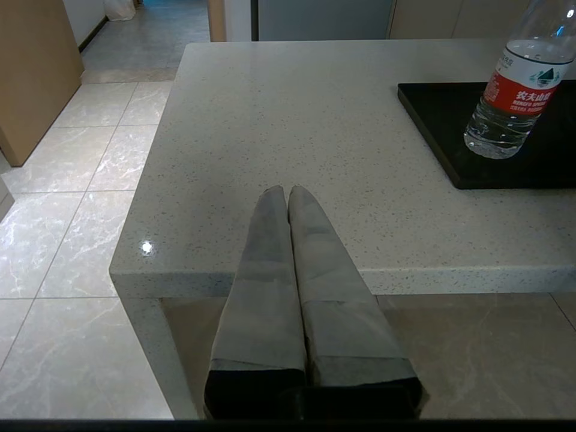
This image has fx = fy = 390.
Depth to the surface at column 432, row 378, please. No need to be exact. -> ~120 cm
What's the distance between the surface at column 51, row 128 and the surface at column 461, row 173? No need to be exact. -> ~246 cm
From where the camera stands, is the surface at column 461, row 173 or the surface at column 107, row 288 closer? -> the surface at column 461, row 173
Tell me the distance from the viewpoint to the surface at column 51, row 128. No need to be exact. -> ~225 cm
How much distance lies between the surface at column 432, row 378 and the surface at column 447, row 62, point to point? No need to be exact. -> ~90 cm
